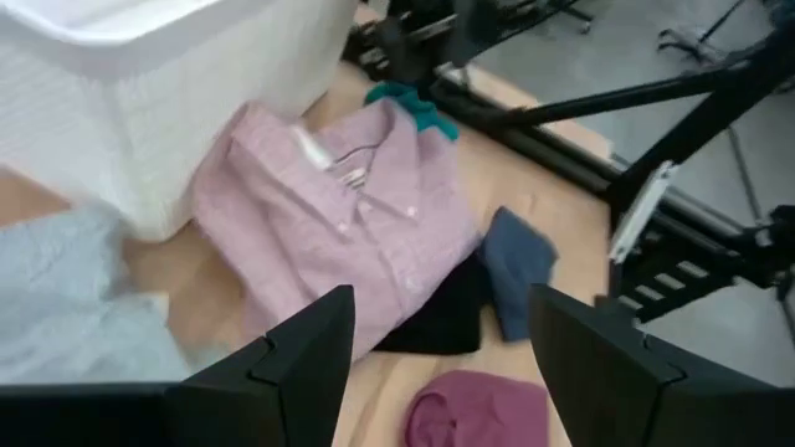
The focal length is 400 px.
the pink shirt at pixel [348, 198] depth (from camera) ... 36.1 cm
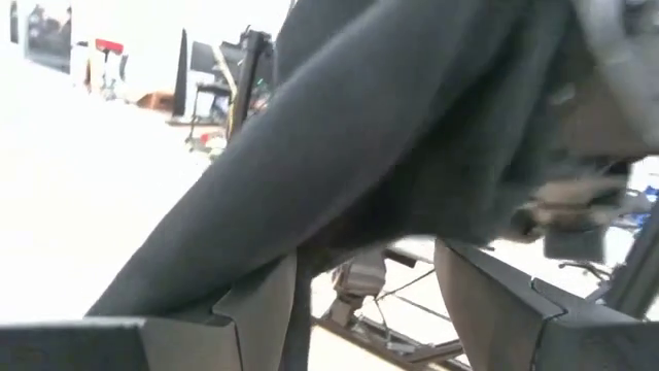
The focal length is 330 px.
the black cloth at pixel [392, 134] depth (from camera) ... 7.5 cm
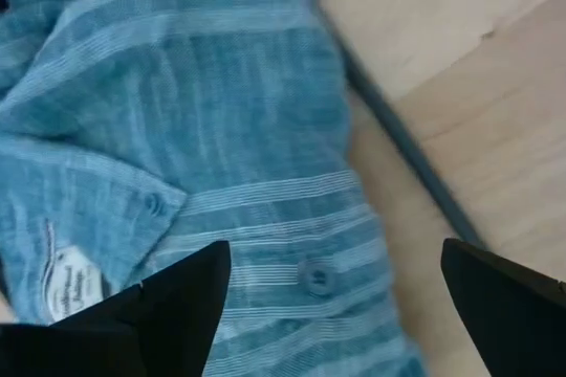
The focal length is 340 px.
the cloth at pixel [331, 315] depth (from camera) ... 13.1 cm
